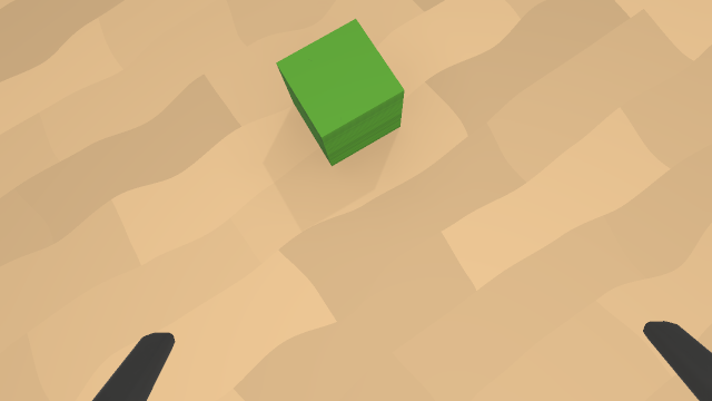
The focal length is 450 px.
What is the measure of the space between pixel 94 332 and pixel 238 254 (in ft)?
0.204

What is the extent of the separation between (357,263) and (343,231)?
0.045 feet

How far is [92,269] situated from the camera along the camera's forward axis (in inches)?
7.02

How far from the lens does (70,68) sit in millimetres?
199

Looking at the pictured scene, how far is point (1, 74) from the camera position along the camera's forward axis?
20.0 centimetres

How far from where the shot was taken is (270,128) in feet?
0.616

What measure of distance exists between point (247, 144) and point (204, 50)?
0.049m

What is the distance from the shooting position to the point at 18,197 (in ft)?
0.613

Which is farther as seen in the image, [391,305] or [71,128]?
[71,128]

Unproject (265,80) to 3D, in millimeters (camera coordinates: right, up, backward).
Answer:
(-39, 51, -193)

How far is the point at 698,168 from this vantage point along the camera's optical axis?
6.87 inches

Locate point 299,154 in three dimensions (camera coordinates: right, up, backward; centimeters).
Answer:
(-2.3, 1.9, -18.4)

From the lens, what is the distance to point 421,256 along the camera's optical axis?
173 mm

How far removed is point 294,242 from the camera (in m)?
0.176

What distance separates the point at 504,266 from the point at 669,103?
96mm
